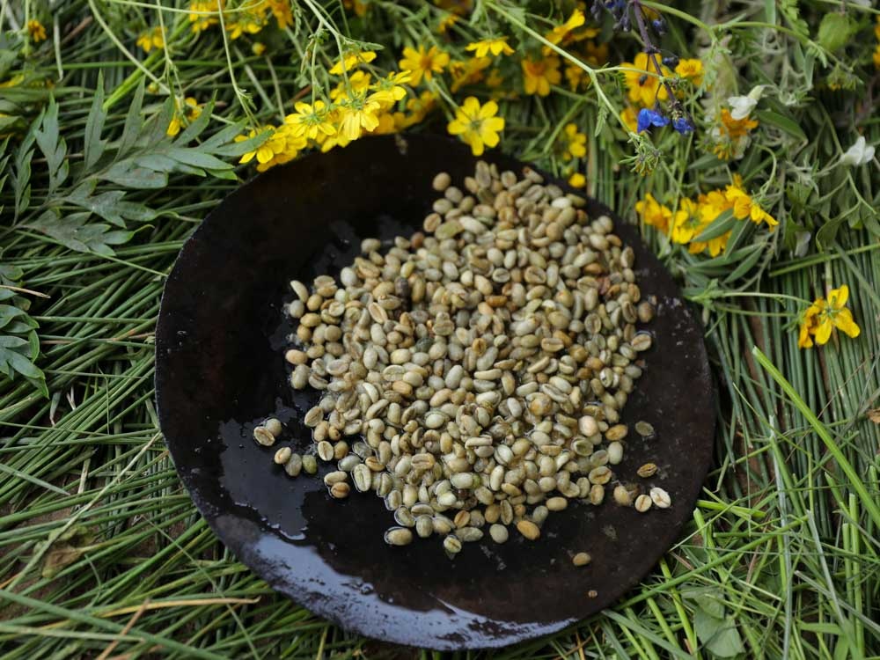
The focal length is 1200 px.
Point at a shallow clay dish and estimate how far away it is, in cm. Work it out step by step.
Location: (349, 531)
Opposite edges: (178, 263), (627, 589)
Size in the image = sqrt((627 - 178)^2 + (589 - 263)^2) = 555 px
Physical size ≈ 22.6 cm
Distance = focal length * physical size / size in the image = 1200 * 22.6 / 555 = 48.9 cm
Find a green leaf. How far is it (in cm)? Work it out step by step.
Location: (80, 232)
Opposite edges: (28, 223), (130, 239)
Size in the image = sqrt((130 - 28)^2 + (239 - 223)^2) = 103 px
Physical size ≈ 4.4 cm
Distance = focal length * physical size / size in the image = 1200 * 4.4 / 103 = 51.3 cm
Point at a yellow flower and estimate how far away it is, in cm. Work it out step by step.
Location: (274, 147)
Opposite edges: (238, 159), (305, 140)
Size in the image = sqrt((305 - 238)^2 + (159 - 140)^2) = 70 px
Physical size ≈ 2.9 cm
Distance = focal length * physical size / size in the image = 1200 * 2.9 / 70 = 49.7 cm
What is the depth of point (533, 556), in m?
0.48
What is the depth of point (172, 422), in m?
0.47
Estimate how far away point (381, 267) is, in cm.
53.4
